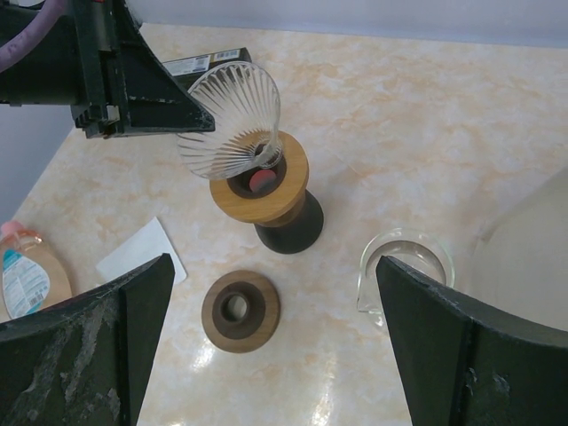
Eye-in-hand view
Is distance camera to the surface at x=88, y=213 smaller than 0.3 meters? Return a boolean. false
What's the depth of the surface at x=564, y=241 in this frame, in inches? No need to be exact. It's about 9 inches away.
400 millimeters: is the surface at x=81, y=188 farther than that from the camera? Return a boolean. true
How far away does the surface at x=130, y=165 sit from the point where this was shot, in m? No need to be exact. 0.59 meters or so.
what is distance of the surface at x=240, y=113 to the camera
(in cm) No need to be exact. 30 centimeters from the camera.
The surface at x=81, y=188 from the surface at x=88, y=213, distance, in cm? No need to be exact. They're about 6 centimeters apart.
